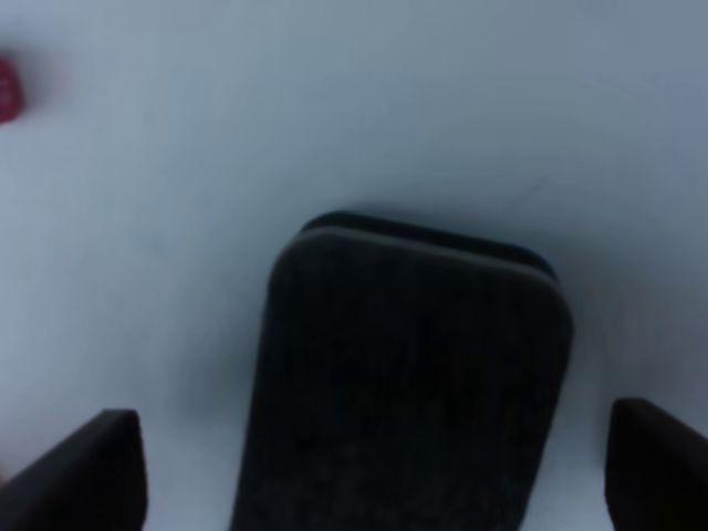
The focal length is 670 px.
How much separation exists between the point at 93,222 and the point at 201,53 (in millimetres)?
39

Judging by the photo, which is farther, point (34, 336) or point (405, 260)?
point (34, 336)

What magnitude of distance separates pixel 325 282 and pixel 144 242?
0.136 feet

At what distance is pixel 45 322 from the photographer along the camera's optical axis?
0.455 feet

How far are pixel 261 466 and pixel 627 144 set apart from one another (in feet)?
0.287

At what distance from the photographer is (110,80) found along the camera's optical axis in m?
0.123

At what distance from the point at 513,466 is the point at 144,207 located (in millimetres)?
83

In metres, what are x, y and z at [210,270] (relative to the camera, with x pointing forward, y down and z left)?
(0.133, 0.000, 0.029)

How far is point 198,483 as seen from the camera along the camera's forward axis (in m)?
0.147

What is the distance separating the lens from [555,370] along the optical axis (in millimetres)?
114

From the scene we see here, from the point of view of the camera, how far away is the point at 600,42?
0.115 meters

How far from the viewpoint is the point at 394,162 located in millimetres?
124

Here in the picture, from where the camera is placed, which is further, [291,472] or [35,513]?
[291,472]

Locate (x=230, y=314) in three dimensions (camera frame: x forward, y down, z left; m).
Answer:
(0.135, 0.009, 0.025)

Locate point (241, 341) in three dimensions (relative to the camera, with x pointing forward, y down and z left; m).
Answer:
(0.136, 0.015, 0.023)

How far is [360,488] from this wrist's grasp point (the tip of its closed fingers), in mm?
11

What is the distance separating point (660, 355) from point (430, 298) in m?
0.051

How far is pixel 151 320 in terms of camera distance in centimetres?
13.7

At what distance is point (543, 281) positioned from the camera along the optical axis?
11.2 cm

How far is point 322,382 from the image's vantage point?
118mm

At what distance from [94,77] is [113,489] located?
73mm

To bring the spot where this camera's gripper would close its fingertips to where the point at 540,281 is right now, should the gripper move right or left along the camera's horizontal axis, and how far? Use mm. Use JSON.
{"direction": "right", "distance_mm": 28}

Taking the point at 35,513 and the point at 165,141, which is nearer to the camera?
the point at 35,513

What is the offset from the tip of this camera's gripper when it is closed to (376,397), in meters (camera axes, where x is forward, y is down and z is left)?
(-0.002, -0.007, -0.001)

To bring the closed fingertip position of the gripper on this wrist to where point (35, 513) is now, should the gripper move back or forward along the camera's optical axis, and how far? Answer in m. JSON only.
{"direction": "back", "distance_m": 0.024}
